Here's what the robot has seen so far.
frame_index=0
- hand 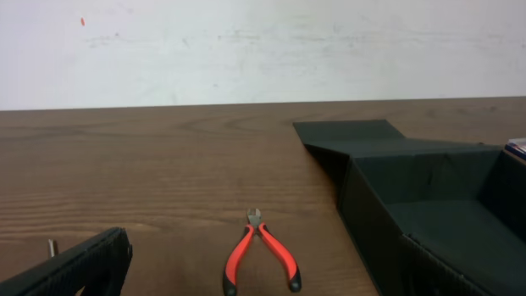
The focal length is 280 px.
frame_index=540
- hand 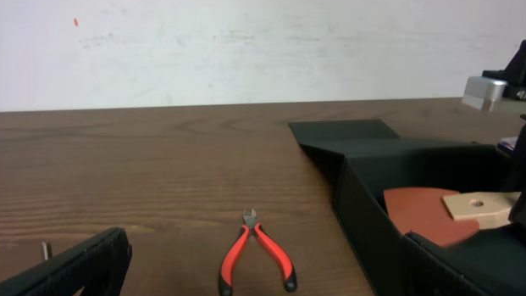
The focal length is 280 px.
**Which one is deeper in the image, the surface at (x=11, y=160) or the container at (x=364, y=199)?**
The surface at (x=11, y=160).

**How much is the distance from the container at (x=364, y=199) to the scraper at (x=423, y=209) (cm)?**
6.0 cm.

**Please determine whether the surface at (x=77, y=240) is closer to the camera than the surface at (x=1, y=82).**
Yep.

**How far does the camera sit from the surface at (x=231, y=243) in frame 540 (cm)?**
29.6 cm.

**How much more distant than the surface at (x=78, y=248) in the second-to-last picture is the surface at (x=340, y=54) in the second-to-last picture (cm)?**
49.4 cm.

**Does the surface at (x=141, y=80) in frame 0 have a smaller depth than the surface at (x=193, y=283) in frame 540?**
Nope.

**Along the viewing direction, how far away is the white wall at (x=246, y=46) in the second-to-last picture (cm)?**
53.5 cm.

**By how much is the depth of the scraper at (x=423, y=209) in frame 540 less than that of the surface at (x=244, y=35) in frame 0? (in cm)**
25.8 cm.

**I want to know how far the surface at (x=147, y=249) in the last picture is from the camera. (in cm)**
28.7 cm.

